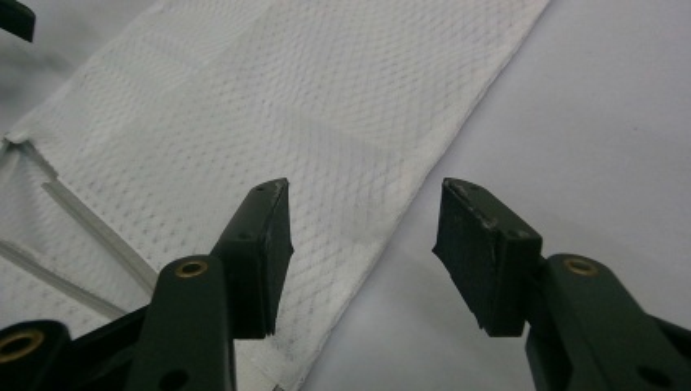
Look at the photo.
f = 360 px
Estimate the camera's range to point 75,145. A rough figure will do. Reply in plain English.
Point 75,145 lies at roughly 0.24m from the camera.
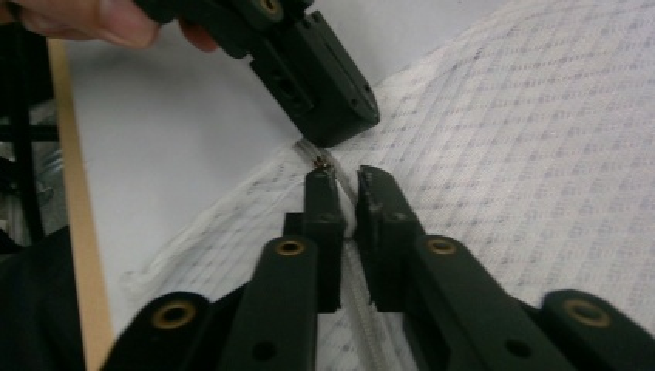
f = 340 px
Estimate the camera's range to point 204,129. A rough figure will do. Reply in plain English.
Point 204,129 lies at roughly 0.15m from the camera.
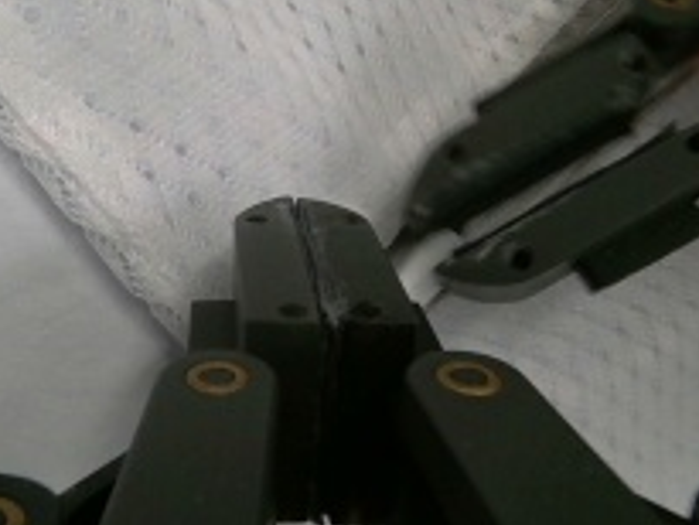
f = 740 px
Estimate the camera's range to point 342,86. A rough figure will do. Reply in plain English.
Point 342,86 lies at roughly 0.13m from the camera.
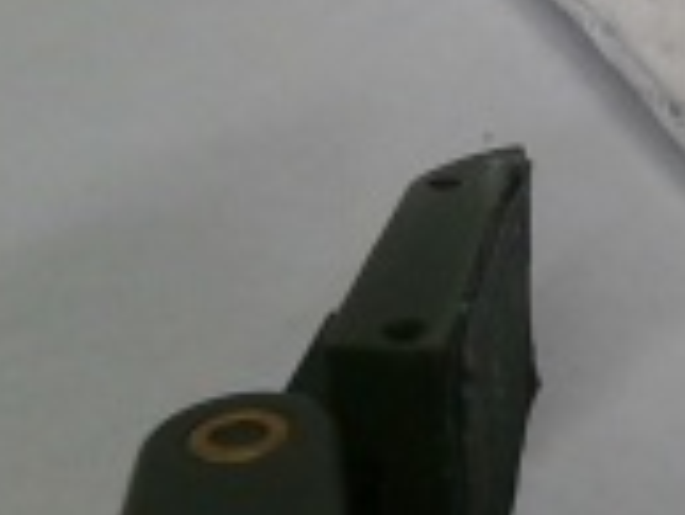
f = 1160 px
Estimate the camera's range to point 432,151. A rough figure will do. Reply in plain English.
Point 432,151 lies at roughly 0.14m from the camera.
